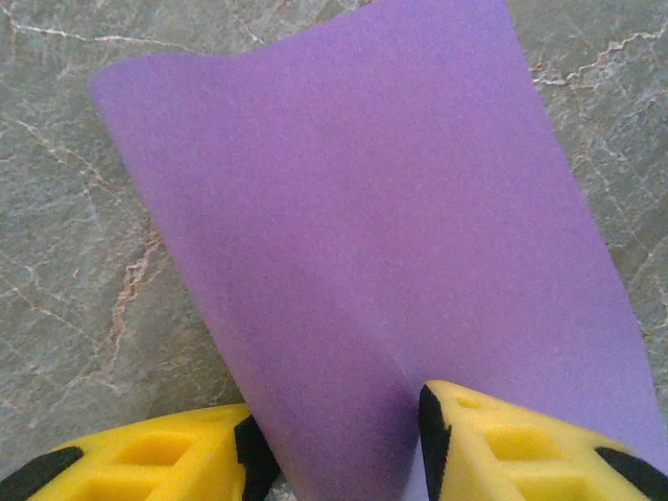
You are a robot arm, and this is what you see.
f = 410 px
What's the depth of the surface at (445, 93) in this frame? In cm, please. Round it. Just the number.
9
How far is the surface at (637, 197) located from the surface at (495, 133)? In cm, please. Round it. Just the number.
4
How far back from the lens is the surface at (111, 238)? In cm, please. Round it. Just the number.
8
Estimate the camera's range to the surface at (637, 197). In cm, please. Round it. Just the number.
10
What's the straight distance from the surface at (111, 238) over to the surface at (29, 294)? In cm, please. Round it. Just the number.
2
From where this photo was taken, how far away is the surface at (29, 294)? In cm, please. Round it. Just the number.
8
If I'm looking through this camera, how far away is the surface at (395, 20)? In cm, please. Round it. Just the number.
9
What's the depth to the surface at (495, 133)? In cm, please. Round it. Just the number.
9
